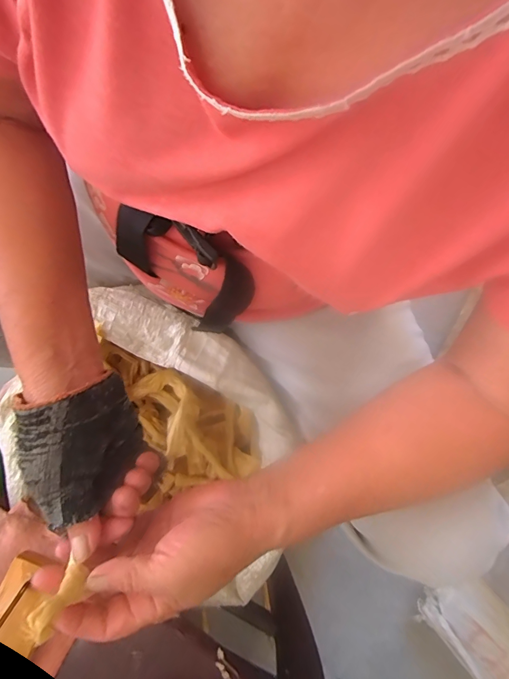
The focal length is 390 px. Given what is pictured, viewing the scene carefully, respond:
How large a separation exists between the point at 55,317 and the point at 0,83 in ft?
0.48

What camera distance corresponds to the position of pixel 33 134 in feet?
0.90

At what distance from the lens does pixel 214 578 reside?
23.9 centimetres

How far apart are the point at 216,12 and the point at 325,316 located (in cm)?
28.4

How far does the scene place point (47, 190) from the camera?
28.4 centimetres

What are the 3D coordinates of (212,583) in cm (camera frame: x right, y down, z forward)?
(-2.6, 15.0, 23.9)

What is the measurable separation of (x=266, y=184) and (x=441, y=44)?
86 millimetres

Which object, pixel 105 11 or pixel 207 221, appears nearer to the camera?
pixel 105 11

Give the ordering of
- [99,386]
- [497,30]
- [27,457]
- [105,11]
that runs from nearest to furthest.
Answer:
[497,30] < [105,11] < [27,457] < [99,386]

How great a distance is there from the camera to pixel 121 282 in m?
0.48

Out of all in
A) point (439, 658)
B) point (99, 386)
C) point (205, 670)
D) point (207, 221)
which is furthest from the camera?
point (439, 658)

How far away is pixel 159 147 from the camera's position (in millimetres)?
193

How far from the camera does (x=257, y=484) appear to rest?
276mm

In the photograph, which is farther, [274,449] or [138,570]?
[274,449]

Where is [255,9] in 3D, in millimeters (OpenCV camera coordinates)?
(0, -123, 145)

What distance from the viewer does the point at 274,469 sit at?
28.2cm

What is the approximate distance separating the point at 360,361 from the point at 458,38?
26.2 cm

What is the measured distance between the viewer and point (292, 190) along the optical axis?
0.19 meters

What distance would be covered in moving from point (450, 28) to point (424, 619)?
2.731 ft

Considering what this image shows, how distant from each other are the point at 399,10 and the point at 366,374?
0.27 metres

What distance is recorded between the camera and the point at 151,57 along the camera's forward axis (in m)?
0.16

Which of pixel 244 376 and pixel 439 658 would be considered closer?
pixel 244 376

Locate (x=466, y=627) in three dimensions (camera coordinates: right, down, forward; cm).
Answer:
(36.6, 49.8, 67.4)
